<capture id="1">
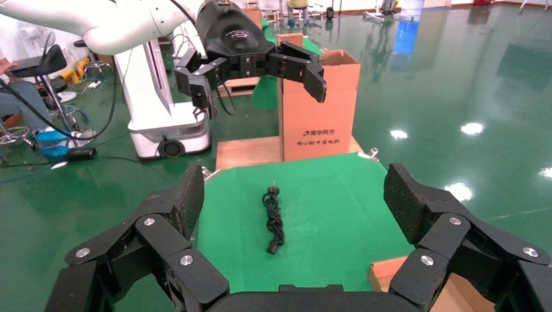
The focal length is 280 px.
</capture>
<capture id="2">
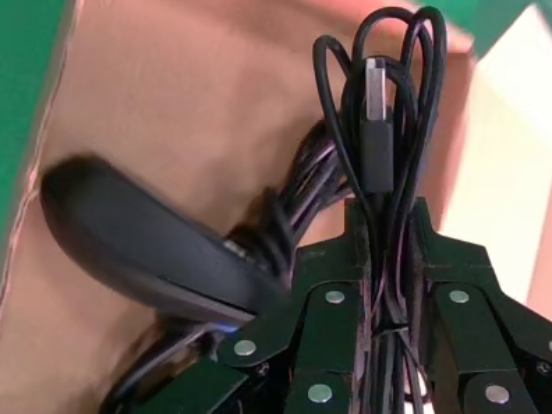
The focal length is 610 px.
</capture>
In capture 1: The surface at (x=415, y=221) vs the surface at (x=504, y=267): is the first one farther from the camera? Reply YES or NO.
YES
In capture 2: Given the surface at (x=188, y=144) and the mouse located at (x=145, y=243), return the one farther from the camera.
The surface at (x=188, y=144)
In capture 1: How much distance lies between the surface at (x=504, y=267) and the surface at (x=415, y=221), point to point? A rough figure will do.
Approximately 3 centimeters
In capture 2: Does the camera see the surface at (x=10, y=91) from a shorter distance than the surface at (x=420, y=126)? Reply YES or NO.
NO
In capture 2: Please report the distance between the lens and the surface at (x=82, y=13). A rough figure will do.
Approximately 25 centimeters
